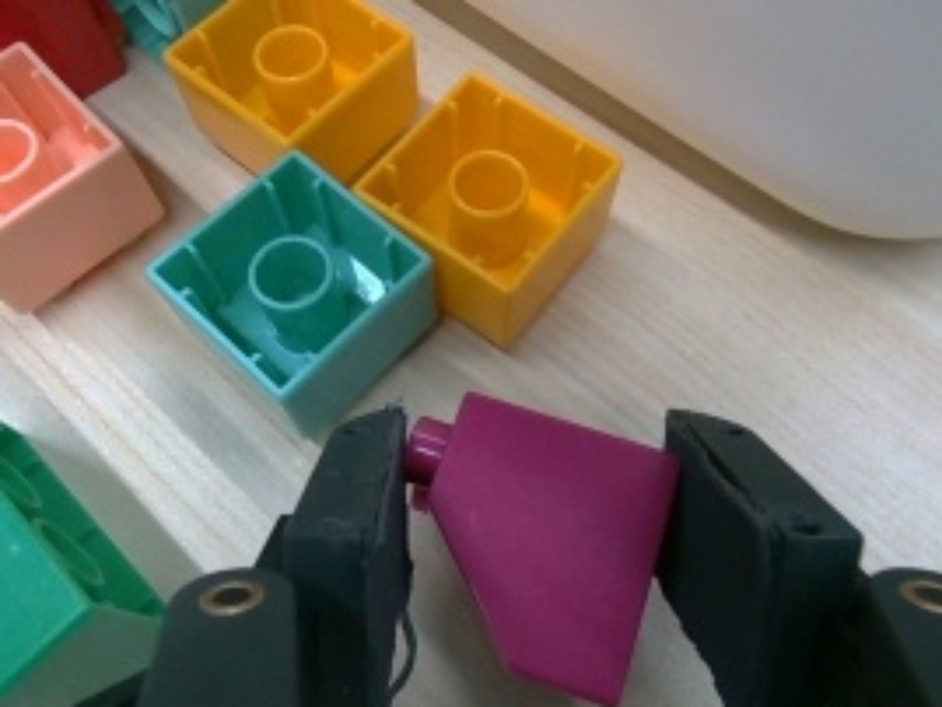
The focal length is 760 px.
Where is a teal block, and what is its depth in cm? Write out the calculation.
Position in the image: (295, 278)
Edges: (227, 208), (386, 366)
Size in pixels = √((386 - 227)² + (366 - 208)²) = 224 px
True size ≈ 3.5 cm
Distance from the camera = focal length · true size / size in pixels = 760 · 3.5 / 224 = 11.9 cm
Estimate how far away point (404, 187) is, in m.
0.13
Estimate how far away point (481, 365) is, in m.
0.13
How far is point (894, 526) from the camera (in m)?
0.12
